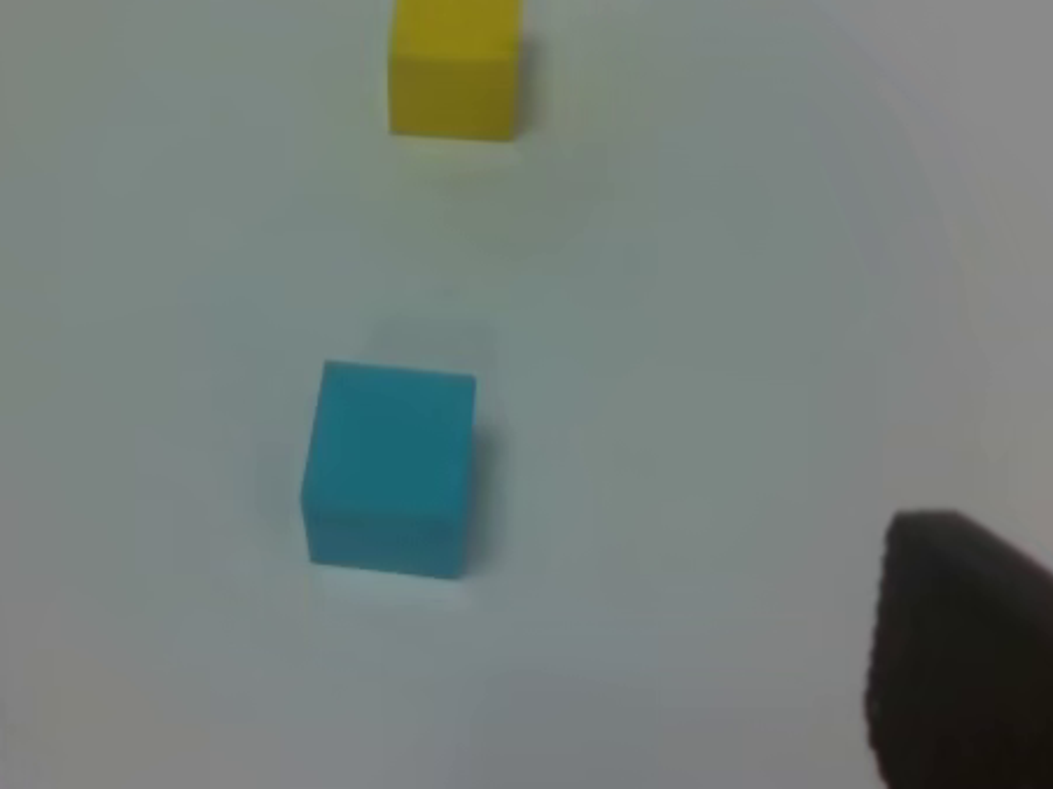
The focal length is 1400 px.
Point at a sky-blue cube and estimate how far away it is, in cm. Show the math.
Location: (388, 470)
Edges: (379, 570), (399, 370)
Apparent span = √((399 − 379)² + (570 − 370)²) = 201 px
Real span ≈ 5.2 cm
Distance from the camera = focal length × real span / apparent span = 1400 × 5.2 / 201 = 36.2 cm
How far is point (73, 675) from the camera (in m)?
0.350
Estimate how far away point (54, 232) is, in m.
0.436
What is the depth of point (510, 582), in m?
0.362
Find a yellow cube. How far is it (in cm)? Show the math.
Location: (454, 54)
Edges: (391, 50), (519, 54)
Apparent span = √((519 − 391)² + (54 − 50)²) = 128 px
Real span ≈ 3.9 cm
Distance from the camera = focal length × real span / apparent span = 1400 × 3.9 / 128 = 42.7 cm
